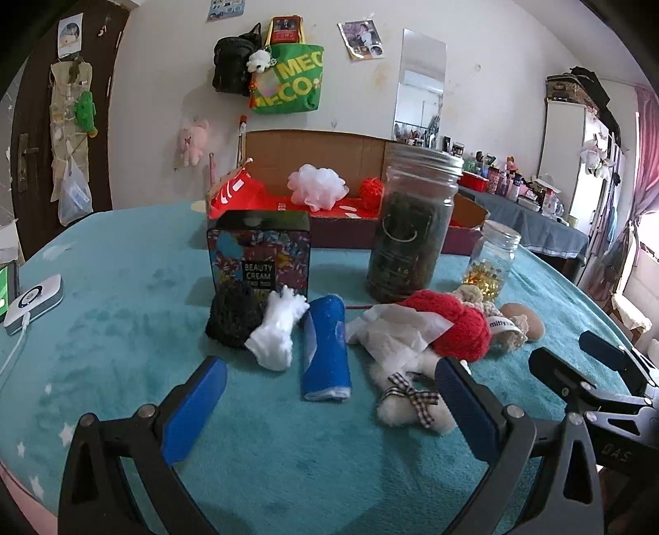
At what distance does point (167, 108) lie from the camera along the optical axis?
92.6 cm

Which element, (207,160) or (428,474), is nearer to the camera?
(428,474)

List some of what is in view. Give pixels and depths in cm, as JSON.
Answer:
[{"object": "black pompom", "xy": [233, 315], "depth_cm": 13.0}, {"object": "tall dark jar", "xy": [412, 224], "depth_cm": 16.9}, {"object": "open cardboard box", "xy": [317, 150], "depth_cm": 44.9}, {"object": "white fluffy toy", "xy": [412, 401], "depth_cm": 11.3}, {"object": "Beauty Cream tin", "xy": [258, 255], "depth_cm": 15.8}, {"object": "white pouf", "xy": [317, 187], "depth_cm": 37.6}]

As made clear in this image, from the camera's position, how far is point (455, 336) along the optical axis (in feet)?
0.475

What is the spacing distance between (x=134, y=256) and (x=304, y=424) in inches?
10.81

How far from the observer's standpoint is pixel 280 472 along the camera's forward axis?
0.288ft

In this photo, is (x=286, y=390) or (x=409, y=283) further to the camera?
(x=409, y=283)

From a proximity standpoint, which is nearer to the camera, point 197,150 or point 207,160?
point 197,150

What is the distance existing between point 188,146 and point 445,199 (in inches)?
52.69

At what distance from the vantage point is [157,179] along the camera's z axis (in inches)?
44.86

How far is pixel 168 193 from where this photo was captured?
1202 mm

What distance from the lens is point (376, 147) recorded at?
460mm

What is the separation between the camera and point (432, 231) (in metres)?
0.170

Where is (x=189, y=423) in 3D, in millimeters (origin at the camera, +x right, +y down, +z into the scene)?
(-50, 49, 70)

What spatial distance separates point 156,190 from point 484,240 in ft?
5.314

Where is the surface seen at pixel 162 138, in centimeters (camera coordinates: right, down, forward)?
(-95.5, -83.8, 101.7)

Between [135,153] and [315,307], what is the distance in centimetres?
164.1

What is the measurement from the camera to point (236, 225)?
151mm
